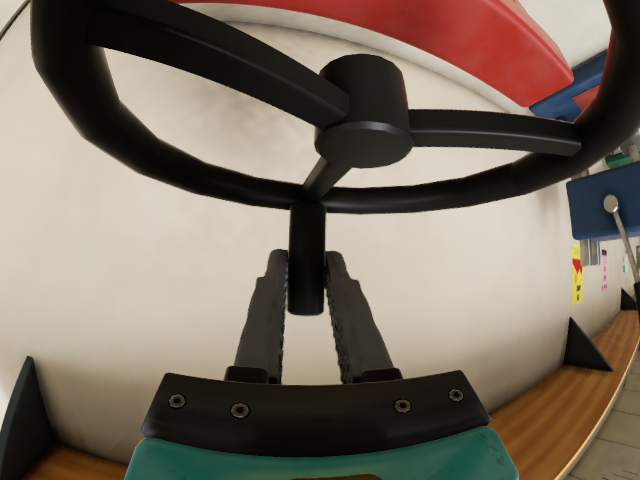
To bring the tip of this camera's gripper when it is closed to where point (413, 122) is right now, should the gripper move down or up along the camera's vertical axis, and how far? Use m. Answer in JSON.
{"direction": "up", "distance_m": 0.049}

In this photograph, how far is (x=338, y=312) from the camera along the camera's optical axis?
0.345 feet

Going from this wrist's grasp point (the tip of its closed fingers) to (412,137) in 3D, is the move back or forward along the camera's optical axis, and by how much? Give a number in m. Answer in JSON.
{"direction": "back", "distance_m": 0.094}

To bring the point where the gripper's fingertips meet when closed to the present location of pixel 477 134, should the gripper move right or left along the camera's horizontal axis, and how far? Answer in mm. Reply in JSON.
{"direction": "right", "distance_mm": 57}

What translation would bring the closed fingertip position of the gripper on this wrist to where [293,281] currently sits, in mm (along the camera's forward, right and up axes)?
(-23, -6, -9)

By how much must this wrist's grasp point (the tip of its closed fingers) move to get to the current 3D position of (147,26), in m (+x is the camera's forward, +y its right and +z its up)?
(-0.138, -0.022, 0.053)

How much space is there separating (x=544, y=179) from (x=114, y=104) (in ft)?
0.53

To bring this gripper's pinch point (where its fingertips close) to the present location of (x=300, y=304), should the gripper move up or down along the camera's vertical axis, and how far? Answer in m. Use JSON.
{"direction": "down", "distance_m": 0.021}

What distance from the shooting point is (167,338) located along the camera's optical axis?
0.890 feet

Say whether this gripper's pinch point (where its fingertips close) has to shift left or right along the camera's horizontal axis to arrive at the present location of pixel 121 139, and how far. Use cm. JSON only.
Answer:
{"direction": "left", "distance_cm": 5.8}

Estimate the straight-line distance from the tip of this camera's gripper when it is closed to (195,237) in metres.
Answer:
0.19

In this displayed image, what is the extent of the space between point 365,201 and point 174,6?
14.2 centimetres

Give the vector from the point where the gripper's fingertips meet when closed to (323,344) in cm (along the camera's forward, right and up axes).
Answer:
(15.9, 1.4, -12.3)

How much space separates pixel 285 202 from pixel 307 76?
102mm

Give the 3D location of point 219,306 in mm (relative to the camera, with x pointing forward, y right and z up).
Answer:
(295, -121, -80)

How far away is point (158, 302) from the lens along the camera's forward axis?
0.897ft

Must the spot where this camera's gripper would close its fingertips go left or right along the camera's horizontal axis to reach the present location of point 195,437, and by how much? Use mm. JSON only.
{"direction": "left", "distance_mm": 16}

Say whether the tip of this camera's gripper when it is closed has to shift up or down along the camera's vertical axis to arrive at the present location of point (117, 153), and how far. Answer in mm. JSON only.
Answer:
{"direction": "up", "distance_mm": 45}

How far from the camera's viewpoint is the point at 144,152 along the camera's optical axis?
0.08 metres

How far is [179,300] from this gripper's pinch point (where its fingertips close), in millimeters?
206
